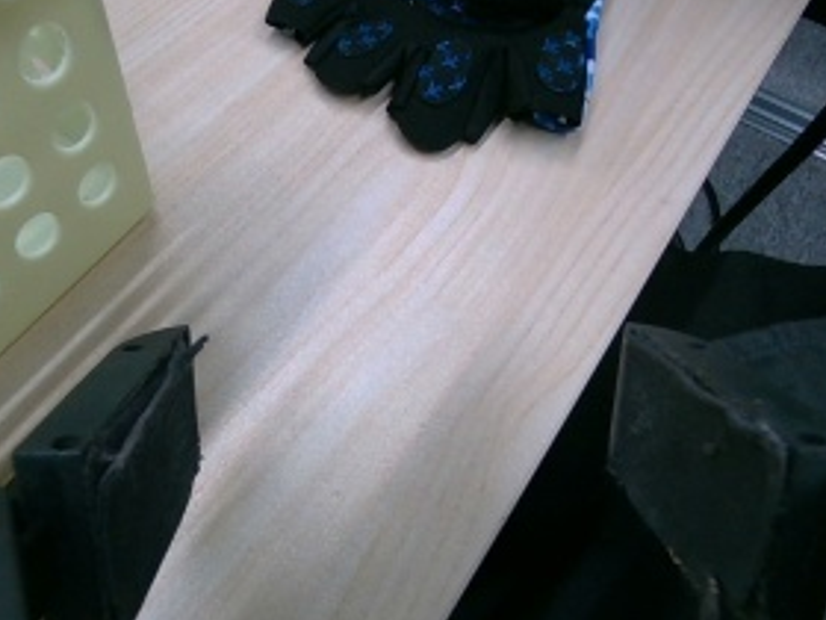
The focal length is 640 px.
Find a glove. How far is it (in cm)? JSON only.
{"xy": [485, 57], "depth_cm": 16.2}
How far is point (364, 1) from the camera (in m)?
0.176
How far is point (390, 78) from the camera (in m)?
0.169
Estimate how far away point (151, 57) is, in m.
0.172
